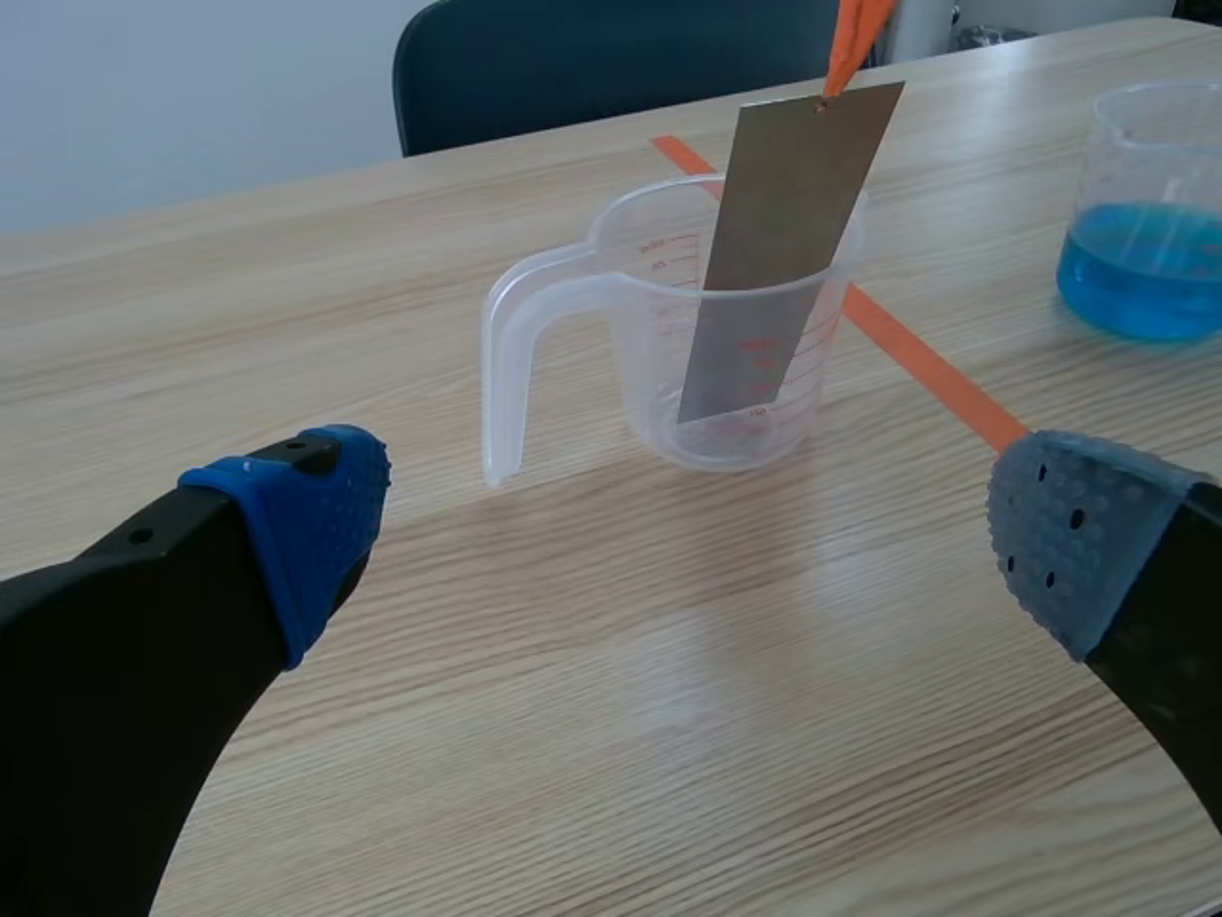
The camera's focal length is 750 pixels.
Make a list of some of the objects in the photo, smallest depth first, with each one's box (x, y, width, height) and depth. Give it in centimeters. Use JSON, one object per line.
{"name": "metal plate", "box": [678, 82, 225, 340], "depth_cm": 23.3}
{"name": "clear plastic measuring cup", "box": [483, 176, 380, 309], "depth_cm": 28.4}
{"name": "orange tape strip", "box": [653, 136, 376, 317], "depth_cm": 31.2}
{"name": "beaker with blue liquid", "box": [1058, 82, 164, 258], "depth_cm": 31.8}
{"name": "dark blue chair", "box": [393, 0, 445, 155], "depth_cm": 66.1}

